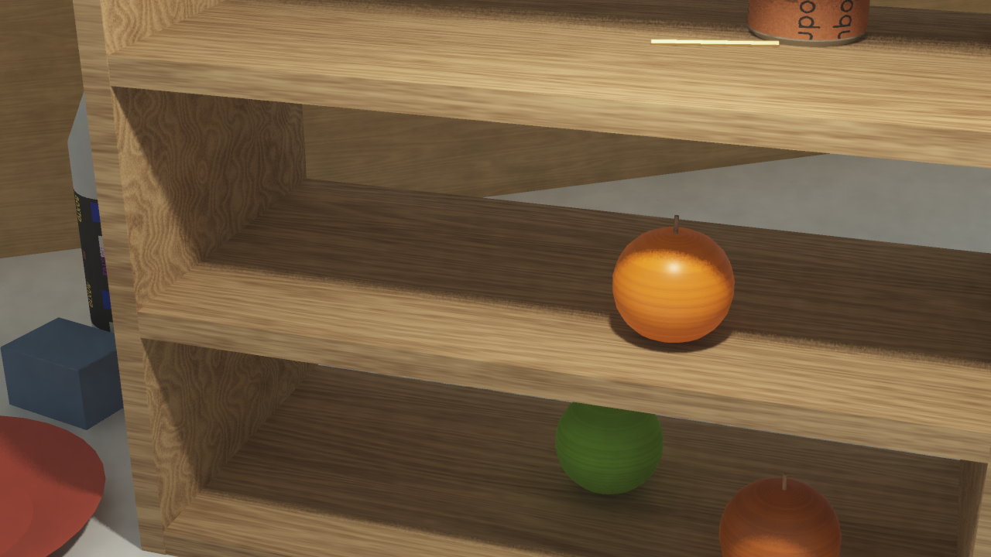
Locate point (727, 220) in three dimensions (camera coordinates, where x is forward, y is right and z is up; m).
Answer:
(1.414, 0.231, 0.058)

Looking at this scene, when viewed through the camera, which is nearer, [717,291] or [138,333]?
[717,291]

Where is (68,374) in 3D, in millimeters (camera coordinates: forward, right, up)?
(1024, -308, -69)

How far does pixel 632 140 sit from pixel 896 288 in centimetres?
67.7

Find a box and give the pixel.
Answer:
(64, 373)

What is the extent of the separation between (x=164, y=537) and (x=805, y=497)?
1.295 feet

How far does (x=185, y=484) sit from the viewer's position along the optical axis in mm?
911

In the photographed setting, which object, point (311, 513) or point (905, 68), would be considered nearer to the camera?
point (905, 68)

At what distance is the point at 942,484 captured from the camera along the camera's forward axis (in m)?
0.937

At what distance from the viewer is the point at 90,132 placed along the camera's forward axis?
0.787 metres

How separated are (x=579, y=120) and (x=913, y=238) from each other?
2.503 ft

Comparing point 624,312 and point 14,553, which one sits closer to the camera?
point 624,312

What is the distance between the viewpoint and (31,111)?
128.8cm

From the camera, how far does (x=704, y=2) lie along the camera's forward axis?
87.4 centimetres

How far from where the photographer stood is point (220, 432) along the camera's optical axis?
94.9cm

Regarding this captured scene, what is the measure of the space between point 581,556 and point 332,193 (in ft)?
1.039

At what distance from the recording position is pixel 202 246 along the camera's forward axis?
89.4cm

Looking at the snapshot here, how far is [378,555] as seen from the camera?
866 mm
